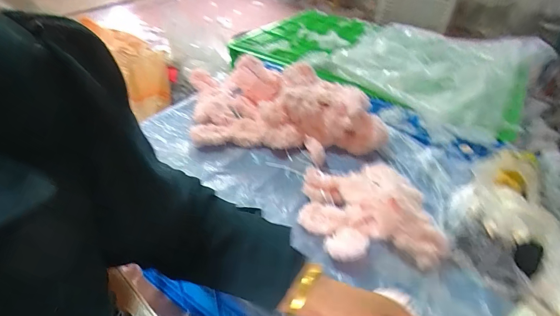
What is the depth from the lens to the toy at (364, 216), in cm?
56.6
